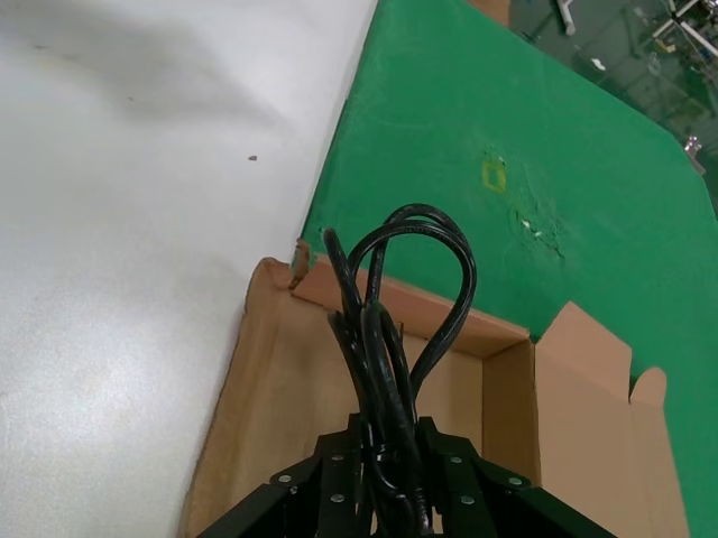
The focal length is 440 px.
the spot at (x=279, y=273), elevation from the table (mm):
40
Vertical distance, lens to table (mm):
291
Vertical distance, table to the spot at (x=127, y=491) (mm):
0
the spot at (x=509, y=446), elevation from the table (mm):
29
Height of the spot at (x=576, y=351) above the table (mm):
42
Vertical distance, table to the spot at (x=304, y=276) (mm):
38
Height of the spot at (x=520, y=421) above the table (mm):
39
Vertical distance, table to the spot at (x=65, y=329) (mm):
0
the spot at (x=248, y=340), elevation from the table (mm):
33
